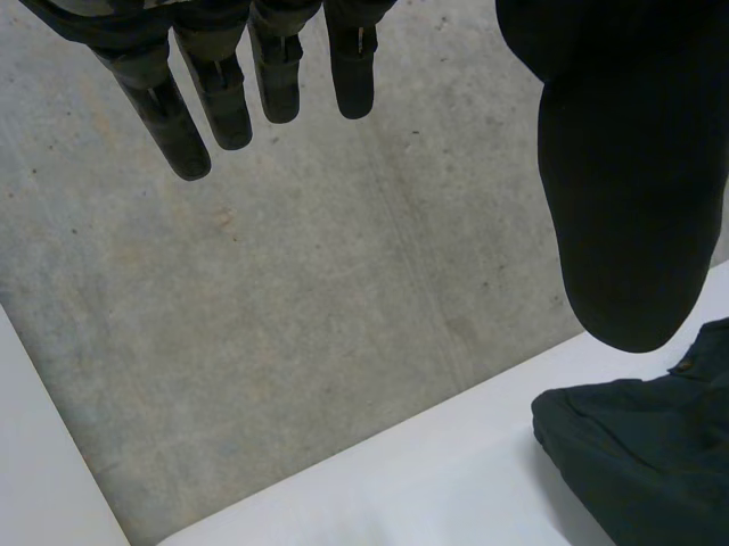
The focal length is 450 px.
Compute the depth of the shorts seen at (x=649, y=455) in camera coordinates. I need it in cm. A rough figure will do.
41cm, roughly.
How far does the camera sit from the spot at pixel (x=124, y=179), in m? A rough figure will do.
Close to 0.63m.
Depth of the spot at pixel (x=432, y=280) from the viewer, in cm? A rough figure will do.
That's 73cm.
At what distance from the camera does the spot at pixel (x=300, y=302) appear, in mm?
Looks like 689mm.
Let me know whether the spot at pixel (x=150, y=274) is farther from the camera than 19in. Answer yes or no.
yes
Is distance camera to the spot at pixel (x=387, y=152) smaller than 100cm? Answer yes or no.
yes
